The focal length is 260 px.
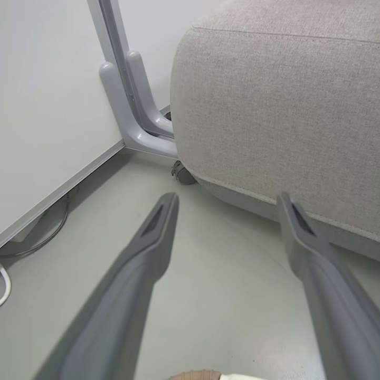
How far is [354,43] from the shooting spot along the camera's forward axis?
0.212 metres

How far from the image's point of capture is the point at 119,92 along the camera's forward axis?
22.42 inches

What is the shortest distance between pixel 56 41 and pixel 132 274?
0.488 metres

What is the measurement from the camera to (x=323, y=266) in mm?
64

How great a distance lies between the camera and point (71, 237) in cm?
54.4

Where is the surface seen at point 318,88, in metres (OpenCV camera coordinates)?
(0.126, -0.102, 0.237)

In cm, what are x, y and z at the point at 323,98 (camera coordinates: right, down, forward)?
(13.2, -9.2, 23.7)

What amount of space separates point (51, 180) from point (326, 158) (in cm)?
46.4

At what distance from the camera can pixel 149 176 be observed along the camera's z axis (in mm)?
645

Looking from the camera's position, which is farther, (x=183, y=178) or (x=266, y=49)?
(x=183, y=178)

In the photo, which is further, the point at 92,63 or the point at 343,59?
the point at 92,63

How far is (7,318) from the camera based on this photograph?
0.443m

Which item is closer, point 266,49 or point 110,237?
point 266,49

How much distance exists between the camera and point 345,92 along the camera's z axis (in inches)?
8.78

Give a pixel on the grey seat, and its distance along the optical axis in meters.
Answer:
(373,131), 0.222 meters

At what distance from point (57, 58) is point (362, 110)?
1.514 ft

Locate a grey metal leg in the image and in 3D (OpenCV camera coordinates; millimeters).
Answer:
[125, 105], at (-138, -185, 591)

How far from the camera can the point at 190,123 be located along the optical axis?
1.228 feet

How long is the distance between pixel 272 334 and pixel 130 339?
35.4 cm
